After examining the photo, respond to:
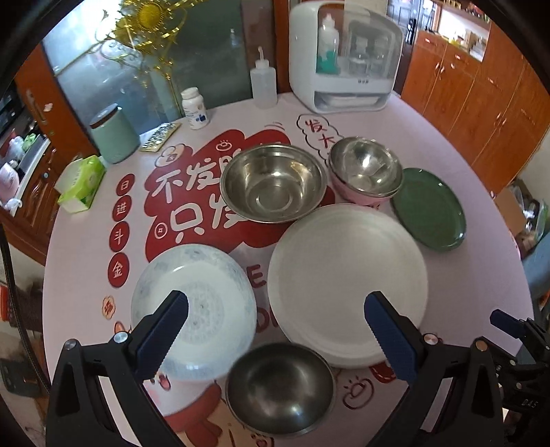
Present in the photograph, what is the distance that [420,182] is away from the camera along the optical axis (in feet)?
1.086

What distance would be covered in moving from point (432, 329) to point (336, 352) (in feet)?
0.521

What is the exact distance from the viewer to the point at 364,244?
0.290m

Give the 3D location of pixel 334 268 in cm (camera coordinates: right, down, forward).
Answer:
(8.3, 4.8, 28.0)

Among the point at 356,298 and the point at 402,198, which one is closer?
the point at 356,298

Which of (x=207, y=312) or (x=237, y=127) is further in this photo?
(x=237, y=127)

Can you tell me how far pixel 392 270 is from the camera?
272 millimetres

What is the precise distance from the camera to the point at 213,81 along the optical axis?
460 mm

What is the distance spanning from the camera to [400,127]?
436 millimetres

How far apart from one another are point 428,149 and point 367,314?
52.0cm

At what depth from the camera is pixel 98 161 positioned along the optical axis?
37.9 cm

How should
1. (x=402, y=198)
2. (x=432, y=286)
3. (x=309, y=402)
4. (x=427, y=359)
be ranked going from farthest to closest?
(x=402, y=198) → (x=432, y=286) → (x=309, y=402) → (x=427, y=359)

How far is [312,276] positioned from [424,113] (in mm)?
2142

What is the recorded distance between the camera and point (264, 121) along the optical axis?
44.6 cm

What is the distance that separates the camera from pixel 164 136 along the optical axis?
1.442 ft

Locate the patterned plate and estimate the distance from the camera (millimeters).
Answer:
(194, 309), 257 millimeters

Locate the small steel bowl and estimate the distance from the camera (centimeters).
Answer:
[280,389], 18.4 centimeters

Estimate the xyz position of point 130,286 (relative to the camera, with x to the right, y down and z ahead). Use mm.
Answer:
(-230, 86, 275)

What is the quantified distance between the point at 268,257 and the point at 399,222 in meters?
0.223

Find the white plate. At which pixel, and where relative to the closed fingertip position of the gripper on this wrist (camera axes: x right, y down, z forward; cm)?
(347, 285), offset (10.0, 3.6, 13.7)
